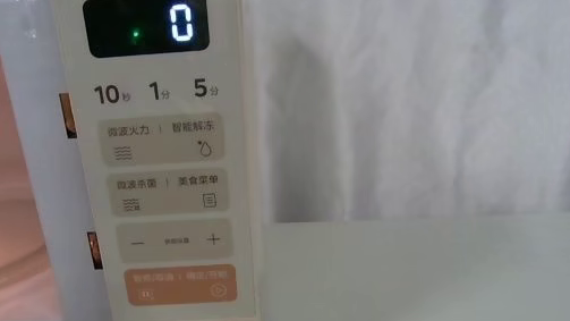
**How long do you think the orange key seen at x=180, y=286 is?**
Somewhere around 58 millimetres.

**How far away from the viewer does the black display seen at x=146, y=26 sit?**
Looks like 190 millimetres.

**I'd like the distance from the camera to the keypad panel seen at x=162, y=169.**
It's 213 millimetres away.

